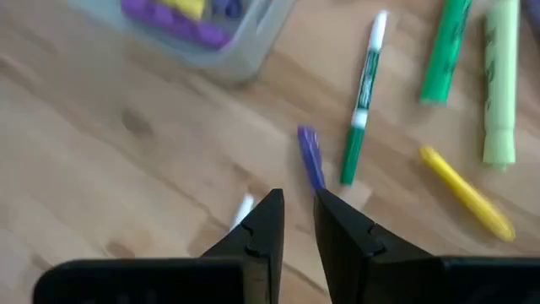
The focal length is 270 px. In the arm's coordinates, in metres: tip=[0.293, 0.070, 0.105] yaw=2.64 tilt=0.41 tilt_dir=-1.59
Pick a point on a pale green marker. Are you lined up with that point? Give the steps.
Pale green marker: pixel (503, 13)
Going straight down, the gripper lands at: (317, 176)
Offset right in the image ≈ 0.133 m
Offset up in the image ≈ 0.120 m
Image right, in the arm's axes = (cos(yaw), sin(yaw)) = (cos(2.64), sin(2.64)) = (-0.877, 0.481)
Image up, in the arm's axes = (-sin(yaw), cos(yaw)) = (-0.481, -0.877)
Move = offset right × image right + offset up × image up = 0.133 × (-0.877, 0.481) + 0.120 × (-0.481, -0.877) = (-0.174, -0.041) m
Target = tip + move = (0.293, 0.070) + (-0.174, -0.041) = (0.119, 0.029) m
Distance to move = √((-0.174)² + (-0.041)²) = 0.179 m
Lined up (within 0.02 m)? 0.179 ≥ 0.02, so no
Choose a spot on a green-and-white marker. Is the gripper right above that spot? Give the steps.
Green-and-white marker: pixel (359, 122)
Going straight down, the gripper lands at: (317, 176)
Offset right in the image ≈ 0.033 m
Offset up in the image ≈ 0.042 m
Image right, in the arm's axes = (cos(yaw), sin(yaw)) = (cos(2.64), sin(2.64)) = (-0.877, 0.481)
Image up, in the arm's axes = (-sin(yaw), cos(yaw)) = (-0.481, -0.877)
Move = offset right × image right + offset up × image up = 0.033 × (-0.877, 0.481) + 0.042 × (-0.481, -0.877) = (-0.049, -0.021) m
Target = tip + move = (0.293, 0.070) + (-0.049, -0.021) = (0.244, 0.049) m
Distance to move = √((-0.049)² + (-0.021)²) = 0.053 m
Lined up (within 0.02 m)? 0.053 ≥ 0.02, so no
